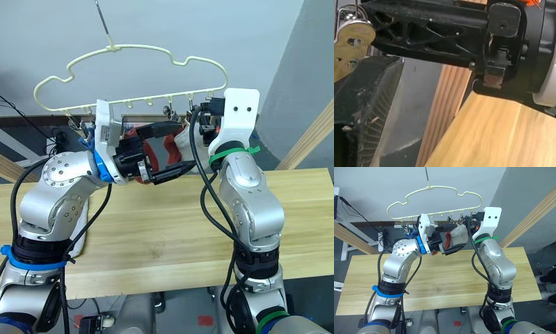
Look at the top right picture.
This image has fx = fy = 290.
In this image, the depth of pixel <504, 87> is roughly 0.126 m.
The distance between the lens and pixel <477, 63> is 0.121 m.
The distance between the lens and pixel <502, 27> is 0.111 m.
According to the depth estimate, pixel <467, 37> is 0.116 m from the camera.
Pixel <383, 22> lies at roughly 0.118 m from the camera.
